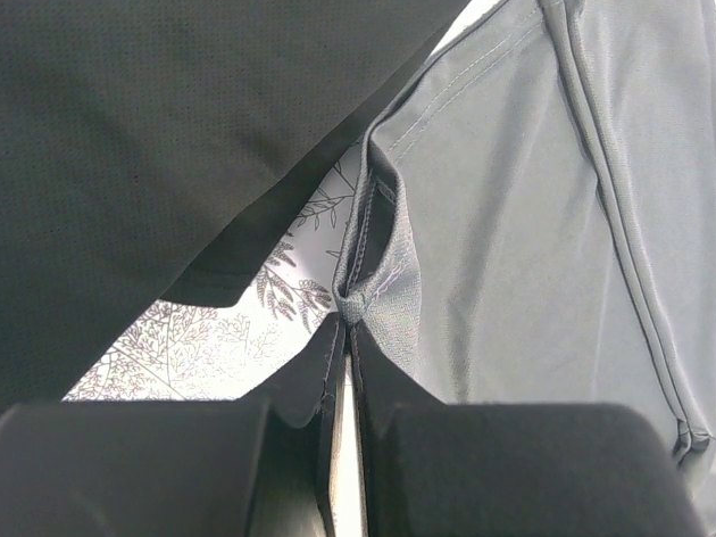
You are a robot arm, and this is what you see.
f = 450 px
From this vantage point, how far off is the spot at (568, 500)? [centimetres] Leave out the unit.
2.9
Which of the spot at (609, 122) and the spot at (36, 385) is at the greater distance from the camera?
spot at (609, 122)
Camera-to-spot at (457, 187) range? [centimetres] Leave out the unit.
22.7
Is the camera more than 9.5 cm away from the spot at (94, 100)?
yes
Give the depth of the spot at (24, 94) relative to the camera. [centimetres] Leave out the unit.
11.4
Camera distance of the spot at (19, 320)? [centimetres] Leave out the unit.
12.4
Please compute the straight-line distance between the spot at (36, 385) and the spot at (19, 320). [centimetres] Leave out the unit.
2.1
